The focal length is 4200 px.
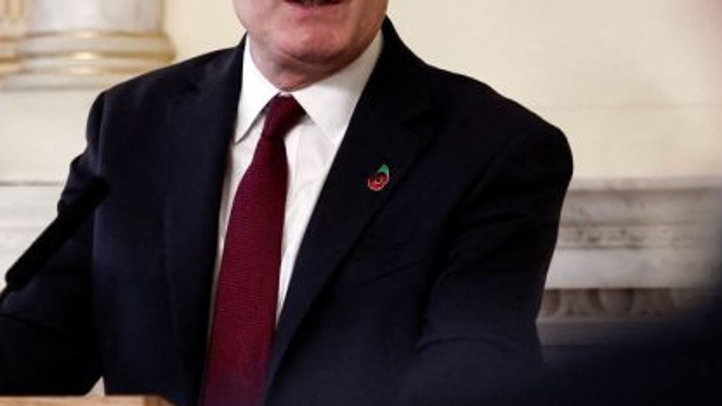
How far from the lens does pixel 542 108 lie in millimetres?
10782

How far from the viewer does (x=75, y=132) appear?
1103cm

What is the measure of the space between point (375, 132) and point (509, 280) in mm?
309

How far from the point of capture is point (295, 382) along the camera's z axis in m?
5.32

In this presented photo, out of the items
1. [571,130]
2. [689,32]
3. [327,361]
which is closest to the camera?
[689,32]

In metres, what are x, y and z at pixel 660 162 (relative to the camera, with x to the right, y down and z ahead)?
(0.11, -0.01, 1.47)

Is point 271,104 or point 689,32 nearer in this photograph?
point 689,32

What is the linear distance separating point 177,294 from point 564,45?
217 inches

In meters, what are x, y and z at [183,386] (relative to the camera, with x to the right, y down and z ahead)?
(-0.23, 0.24, 5.43)

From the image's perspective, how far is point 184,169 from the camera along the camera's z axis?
18.7ft

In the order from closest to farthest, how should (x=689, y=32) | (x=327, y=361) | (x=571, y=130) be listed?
1. (x=689, y=32)
2. (x=327, y=361)
3. (x=571, y=130)

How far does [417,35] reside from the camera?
36.2ft

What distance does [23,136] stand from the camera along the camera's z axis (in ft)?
36.2

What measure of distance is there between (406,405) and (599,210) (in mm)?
8424

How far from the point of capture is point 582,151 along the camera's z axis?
1064 centimetres

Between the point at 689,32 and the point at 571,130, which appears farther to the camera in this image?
the point at 571,130

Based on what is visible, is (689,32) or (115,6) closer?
(689,32)

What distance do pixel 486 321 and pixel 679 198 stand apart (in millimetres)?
3779

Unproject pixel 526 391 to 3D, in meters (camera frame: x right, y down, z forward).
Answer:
(0.05, 0.06, 1.39)

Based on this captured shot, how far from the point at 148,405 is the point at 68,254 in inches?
92.9

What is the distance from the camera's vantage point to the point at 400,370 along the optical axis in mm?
5367

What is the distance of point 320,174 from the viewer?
572 cm

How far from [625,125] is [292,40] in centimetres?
491
